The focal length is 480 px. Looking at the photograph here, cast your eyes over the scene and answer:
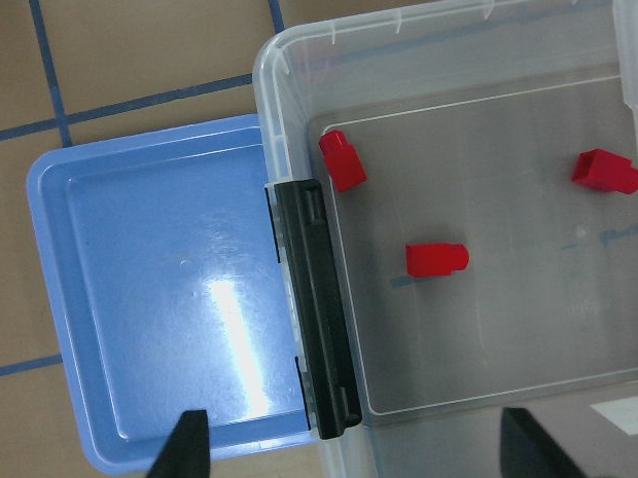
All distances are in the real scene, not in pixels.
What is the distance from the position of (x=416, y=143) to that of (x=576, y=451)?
368mm

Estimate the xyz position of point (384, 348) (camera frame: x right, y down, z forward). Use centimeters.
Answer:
(6.9, 11.6, 49.9)

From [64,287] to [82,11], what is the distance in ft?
0.922

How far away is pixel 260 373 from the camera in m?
0.503

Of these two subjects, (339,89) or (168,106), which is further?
(168,106)

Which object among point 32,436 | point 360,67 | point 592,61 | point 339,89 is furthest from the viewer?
point 32,436

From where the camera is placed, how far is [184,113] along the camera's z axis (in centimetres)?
49.0

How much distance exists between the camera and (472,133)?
1.596 ft

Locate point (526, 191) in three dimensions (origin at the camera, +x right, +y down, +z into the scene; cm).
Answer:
(21.4, -4.9, 49.0)

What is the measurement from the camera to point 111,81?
48.9cm

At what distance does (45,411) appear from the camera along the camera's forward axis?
507mm

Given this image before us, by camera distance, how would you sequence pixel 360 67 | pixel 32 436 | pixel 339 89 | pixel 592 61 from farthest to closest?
pixel 32 436, pixel 592 61, pixel 339 89, pixel 360 67

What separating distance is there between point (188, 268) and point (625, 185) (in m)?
0.450

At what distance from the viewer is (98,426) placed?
49.0 centimetres

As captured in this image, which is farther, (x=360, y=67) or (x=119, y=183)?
(x=119, y=183)

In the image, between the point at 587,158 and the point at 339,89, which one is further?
the point at 587,158

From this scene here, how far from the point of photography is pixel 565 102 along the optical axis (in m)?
0.484

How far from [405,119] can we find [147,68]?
10.60 inches

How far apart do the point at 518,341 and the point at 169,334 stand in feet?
1.202

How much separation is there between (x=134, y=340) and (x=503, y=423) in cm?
44.0

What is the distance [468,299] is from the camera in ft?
1.628

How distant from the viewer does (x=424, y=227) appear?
492 millimetres

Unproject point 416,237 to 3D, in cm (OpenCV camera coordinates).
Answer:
(10.1, -0.1, 49.3)
